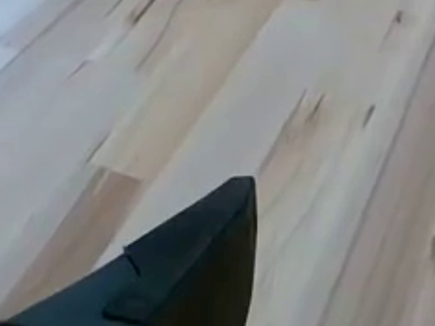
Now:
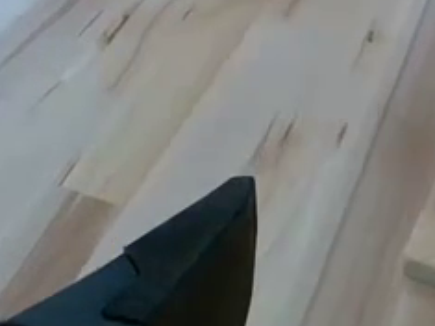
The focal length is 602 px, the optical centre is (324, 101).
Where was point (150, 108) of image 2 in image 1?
[178, 86]
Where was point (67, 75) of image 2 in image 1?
[95, 53]
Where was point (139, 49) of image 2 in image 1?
[166, 28]
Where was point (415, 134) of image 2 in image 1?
out of view
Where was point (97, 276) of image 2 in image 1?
on the gripper
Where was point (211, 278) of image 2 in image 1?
on the gripper
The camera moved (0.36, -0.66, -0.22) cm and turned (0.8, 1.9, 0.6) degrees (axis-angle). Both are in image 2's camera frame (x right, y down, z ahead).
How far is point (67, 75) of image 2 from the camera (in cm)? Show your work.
Same point in image 1: (95, 53)
Lens distortion: small
Corrected for the turn = (95, 53) rotated by (-0.8, -1.9, -0.6) degrees = (72, 63)
Parallax in y = 63 - 75 = -12 px
Pixels from centre = 63 - 101 = -38 px
Depth = (focal length · move down - pixels from centre · move ahead) / parallax = (602 · (-0.66) - (-38) · (-0.22)) / (-12) = (-397.32 - 8.36) / (-12) = -405.68 / (-12) = 33.8 cm
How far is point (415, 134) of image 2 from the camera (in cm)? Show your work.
Same point in image 1: out of view, so can't triangulate
Depth by eye ≈ 29.7 cm
